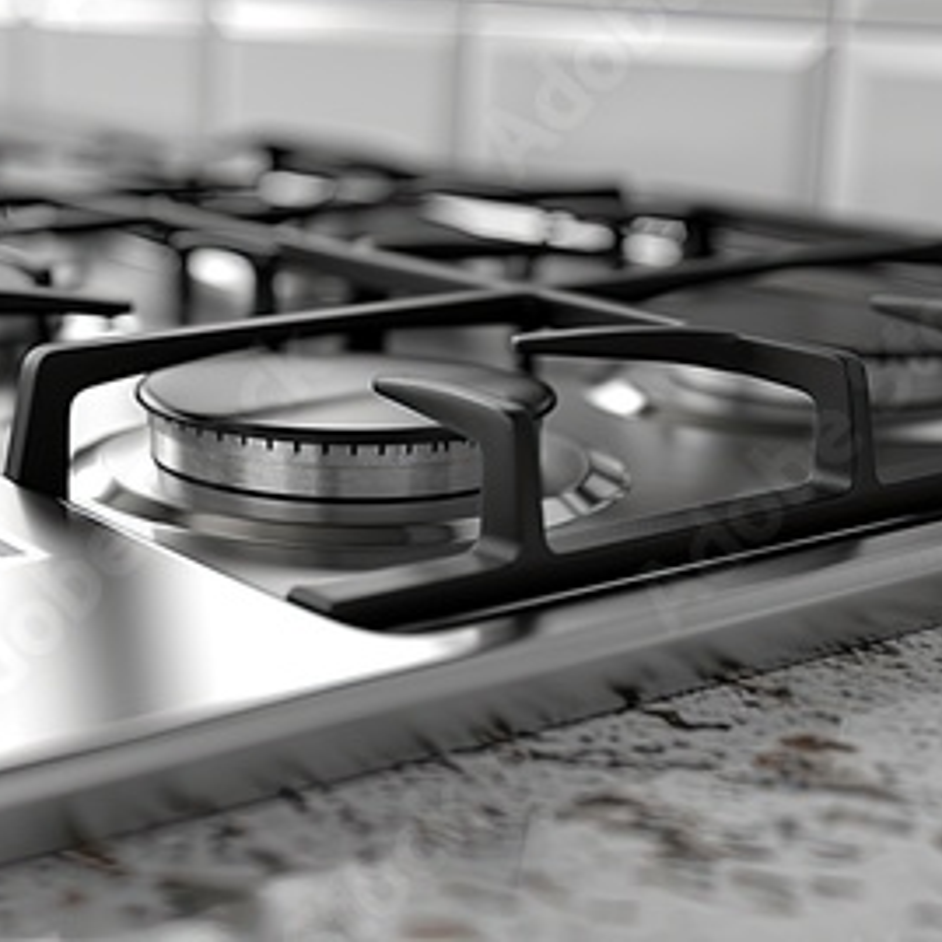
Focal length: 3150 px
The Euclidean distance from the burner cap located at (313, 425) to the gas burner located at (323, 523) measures 0.020 m.
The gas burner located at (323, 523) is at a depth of 0.599 m.
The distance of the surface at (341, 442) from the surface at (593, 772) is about 0.106 m.
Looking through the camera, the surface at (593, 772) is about 0.515 m away.
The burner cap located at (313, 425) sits 0.607 m from the camera.
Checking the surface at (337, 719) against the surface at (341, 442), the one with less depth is the surface at (337, 719).
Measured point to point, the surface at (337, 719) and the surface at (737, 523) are 0.104 m apart.
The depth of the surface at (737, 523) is 0.571 m.
